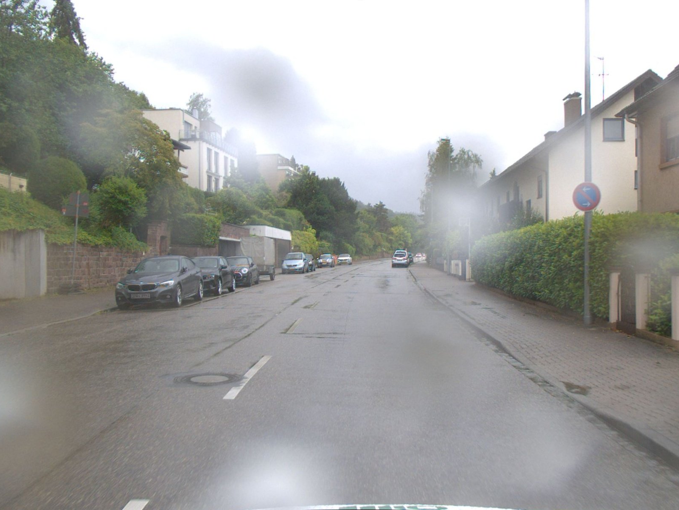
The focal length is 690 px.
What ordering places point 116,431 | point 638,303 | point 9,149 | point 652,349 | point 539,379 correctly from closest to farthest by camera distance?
1. point 116,431
2. point 539,379
3. point 652,349
4. point 638,303
5. point 9,149

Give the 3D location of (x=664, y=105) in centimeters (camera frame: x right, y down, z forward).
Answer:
(1031, -452, 2143)

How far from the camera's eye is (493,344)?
11581mm

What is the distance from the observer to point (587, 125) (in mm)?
38670

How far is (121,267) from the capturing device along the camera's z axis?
3048 centimetres

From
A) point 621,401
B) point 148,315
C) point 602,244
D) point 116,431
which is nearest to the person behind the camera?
point 116,431

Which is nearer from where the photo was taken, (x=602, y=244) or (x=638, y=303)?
(x=638, y=303)

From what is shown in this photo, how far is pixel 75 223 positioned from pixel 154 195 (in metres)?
9.07

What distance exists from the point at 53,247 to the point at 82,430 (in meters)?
19.1

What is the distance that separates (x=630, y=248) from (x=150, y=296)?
1301 centimetres

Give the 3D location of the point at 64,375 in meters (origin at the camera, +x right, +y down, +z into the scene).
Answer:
(-3.58, 1.49, 9.02)

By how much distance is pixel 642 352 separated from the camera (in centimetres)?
1018

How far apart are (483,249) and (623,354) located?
18.1m

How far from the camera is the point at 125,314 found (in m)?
19.8

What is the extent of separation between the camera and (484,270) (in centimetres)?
2826

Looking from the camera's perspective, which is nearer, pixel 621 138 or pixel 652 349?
pixel 652 349

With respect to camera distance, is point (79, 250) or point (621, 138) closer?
point (79, 250)

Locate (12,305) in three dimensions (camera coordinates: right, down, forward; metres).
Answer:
(-10.39, 1.53, 22.07)

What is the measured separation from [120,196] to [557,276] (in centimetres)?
1928

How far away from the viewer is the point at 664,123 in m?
21.6

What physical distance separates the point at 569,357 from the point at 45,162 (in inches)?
1005

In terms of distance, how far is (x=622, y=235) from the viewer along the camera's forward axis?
13.4m

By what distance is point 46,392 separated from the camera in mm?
8044
